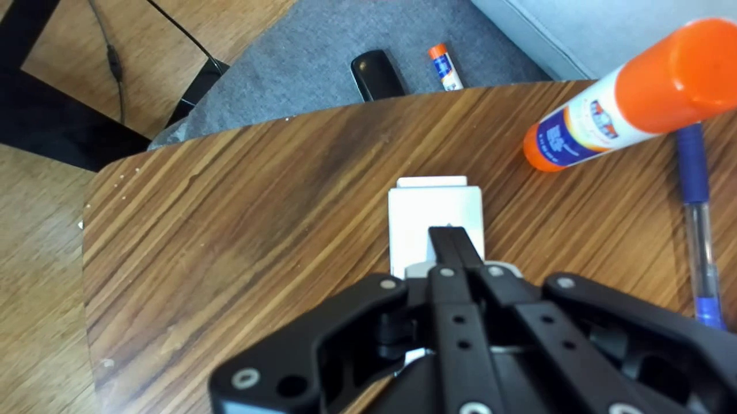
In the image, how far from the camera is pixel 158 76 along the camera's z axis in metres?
1.205

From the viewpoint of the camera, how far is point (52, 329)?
112.4 cm

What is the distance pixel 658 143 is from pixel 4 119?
2.396 feet

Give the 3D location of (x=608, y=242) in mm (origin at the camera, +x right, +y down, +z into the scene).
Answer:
(119, 16, 211)

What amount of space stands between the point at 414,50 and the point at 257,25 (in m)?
0.729

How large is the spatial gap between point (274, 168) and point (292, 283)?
0.058m

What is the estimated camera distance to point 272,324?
0.674 feet

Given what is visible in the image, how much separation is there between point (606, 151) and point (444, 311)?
11.0 cm

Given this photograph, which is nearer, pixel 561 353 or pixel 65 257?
pixel 561 353

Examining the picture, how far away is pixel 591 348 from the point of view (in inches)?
3.45

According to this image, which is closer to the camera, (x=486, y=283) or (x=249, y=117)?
(x=486, y=283)

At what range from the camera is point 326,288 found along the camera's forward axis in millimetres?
207

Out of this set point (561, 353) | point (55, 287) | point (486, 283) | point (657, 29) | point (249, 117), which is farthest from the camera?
point (55, 287)

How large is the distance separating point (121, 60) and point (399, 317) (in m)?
1.381

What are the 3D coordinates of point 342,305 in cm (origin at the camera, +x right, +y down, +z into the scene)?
(-0.7, 2.5, 11.0)

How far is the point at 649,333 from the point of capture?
0.100 m

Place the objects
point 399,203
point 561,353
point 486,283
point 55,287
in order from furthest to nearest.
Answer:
point 55,287 > point 399,203 > point 486,283 > point 561,353

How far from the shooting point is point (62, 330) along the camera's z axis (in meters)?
1.126

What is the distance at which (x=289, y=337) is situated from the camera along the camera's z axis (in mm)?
98

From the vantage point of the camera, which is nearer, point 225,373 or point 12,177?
point 225,373

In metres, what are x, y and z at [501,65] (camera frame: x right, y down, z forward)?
(0.220, -0.245, 0.713)

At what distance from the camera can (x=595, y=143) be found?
16.2 cm
